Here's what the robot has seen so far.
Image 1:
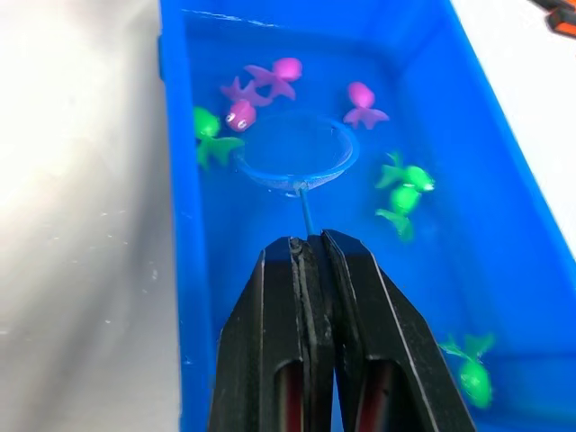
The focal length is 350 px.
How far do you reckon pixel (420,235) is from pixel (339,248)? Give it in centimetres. 16.7 cm
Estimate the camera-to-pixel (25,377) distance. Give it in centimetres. 14.8 cm
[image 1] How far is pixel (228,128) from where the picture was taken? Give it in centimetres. 21.0 cm
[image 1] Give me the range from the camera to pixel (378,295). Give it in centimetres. 6.5 cm
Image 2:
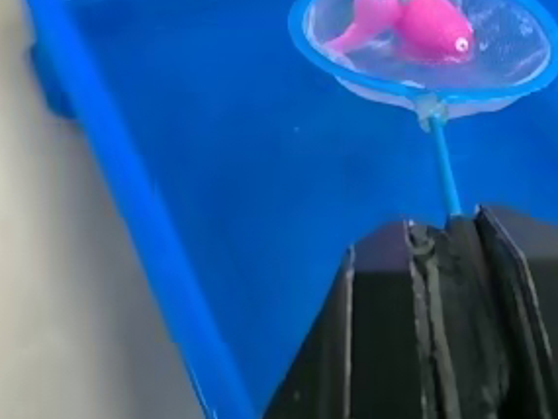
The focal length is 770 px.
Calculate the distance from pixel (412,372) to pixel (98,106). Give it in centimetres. 17.7 cm
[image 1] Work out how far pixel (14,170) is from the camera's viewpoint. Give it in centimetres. 17.9 cm
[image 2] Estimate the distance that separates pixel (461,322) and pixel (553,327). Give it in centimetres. 0.9 cm
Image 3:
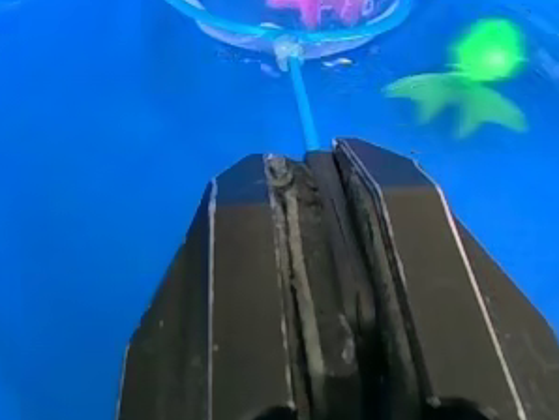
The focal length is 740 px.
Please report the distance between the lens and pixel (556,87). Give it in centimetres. 19.7 cm
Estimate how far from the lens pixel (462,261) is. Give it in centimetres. 6.7 cm
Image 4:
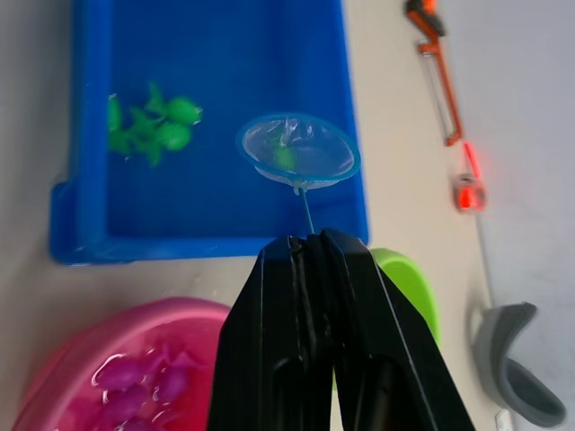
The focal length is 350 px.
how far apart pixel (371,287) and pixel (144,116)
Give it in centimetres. 19.8 cm
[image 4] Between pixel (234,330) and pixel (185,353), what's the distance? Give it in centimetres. 15.7 cm
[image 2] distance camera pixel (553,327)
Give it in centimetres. 6.3 cm
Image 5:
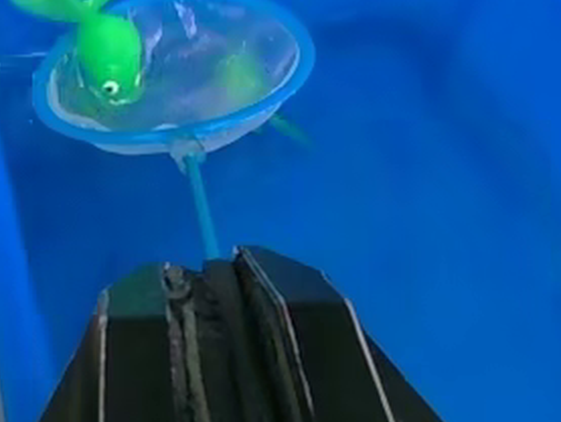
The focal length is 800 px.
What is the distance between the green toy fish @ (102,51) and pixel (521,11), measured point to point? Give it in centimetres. 14.3 cm
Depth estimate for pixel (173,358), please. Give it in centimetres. 6.8 cm
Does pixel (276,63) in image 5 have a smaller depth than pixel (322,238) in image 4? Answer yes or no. no
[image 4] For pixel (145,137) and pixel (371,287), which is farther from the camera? pixel (145,137)
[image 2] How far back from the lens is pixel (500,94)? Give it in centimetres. 19.9 cm
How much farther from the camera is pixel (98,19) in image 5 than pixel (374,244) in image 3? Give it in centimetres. 15.1 cm
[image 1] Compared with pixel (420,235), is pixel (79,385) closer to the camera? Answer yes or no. yes
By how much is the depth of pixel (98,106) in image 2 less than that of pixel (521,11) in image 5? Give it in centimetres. 5.2 cm
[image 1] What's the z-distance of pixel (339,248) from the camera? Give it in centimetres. 7.6 cm
